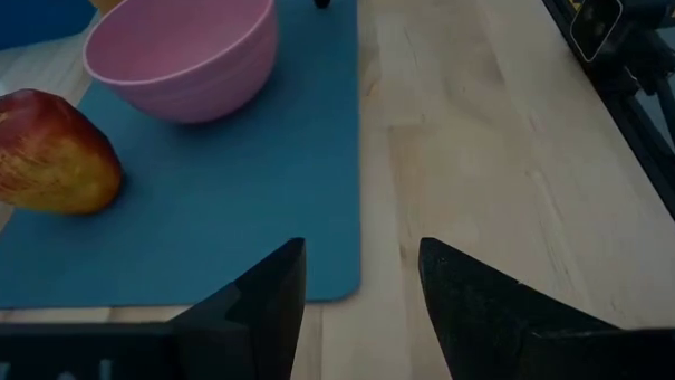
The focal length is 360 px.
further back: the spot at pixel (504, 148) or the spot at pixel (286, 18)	spot at pixel (286, 18)
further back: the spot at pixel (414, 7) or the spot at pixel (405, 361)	spot at pixel (414, 7)
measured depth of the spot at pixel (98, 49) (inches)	11
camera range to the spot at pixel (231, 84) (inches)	10
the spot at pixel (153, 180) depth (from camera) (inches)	11
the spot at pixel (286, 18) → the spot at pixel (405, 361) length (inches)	14
